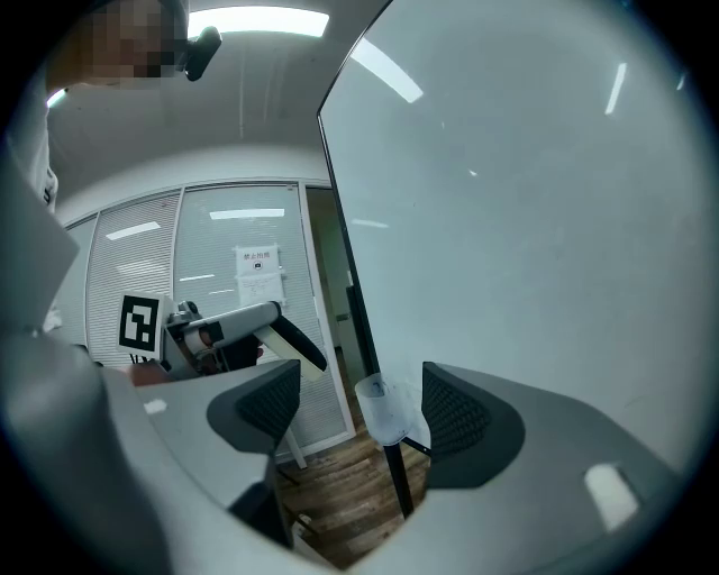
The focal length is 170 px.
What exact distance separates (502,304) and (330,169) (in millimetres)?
420

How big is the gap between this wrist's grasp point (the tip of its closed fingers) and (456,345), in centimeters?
13.3

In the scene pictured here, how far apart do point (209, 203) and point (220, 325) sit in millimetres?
1596

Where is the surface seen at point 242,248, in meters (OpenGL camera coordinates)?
(-0.878, 0.267, -1.109)

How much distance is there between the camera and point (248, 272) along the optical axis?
1.100 meters

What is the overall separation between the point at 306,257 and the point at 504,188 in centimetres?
135.1

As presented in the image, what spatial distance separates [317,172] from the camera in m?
1.530

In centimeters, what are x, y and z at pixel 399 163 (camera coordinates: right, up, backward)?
(5.3, 16.4, -19.9)

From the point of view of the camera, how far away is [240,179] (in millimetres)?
1162

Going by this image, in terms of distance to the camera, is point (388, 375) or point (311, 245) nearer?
point (388, 375)

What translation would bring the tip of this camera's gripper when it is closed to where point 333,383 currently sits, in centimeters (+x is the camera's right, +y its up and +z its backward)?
(-20.0, -71.2, -109.1)

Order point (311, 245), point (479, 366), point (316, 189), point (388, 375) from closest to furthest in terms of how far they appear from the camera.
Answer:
1. point (479, 366)
2. point (388, 375)
3. point (311, 245)
4. point (316, 189)

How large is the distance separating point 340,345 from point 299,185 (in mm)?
1502

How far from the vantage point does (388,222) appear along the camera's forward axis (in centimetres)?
23.6

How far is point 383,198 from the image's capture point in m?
0.235

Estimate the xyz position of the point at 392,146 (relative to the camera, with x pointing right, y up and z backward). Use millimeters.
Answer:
(46, 196, -201)

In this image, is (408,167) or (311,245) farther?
(311,245)

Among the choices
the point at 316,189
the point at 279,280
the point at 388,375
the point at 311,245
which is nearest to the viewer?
the point at 388,375

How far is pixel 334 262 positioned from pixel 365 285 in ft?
4.060

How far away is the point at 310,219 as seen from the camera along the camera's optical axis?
1462 mm

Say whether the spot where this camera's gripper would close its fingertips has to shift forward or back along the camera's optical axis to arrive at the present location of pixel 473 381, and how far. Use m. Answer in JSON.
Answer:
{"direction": "back", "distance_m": 0.048}

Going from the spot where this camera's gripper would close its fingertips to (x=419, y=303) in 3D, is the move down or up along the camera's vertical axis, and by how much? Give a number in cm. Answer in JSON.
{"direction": "up", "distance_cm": 2.8}

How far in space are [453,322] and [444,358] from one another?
49 mm

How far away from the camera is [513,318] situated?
0.119 m

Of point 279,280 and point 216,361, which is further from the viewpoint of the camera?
point 279,280

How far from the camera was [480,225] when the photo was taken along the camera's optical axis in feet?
0.443

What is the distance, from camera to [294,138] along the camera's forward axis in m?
1.499
